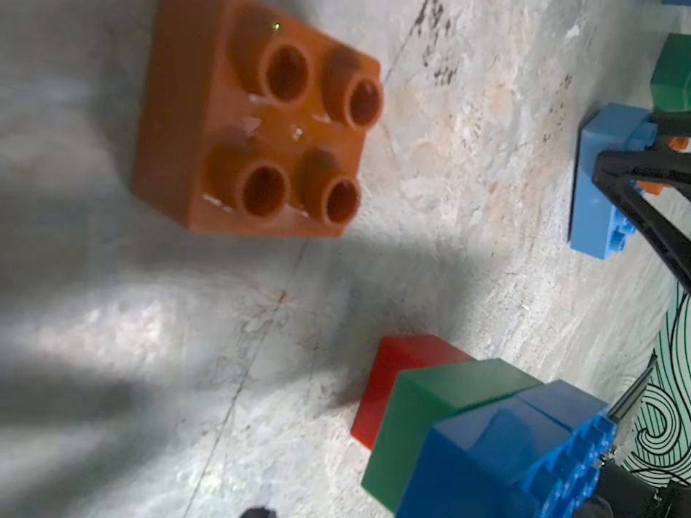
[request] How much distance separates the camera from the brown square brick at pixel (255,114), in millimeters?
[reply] 76mm
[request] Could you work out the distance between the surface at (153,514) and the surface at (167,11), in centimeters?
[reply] 9.5cm
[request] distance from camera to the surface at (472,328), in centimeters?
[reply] 19.9cm
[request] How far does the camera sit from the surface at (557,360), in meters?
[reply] 0.303m
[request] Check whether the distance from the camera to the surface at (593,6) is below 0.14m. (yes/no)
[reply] no
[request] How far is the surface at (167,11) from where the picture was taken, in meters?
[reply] 0.079m
